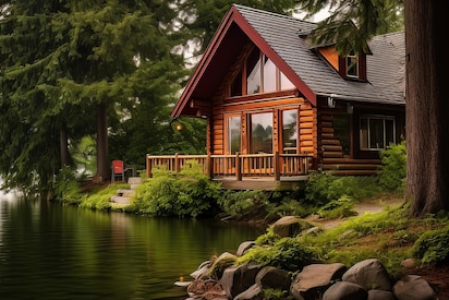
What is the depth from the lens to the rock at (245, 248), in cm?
1086.7
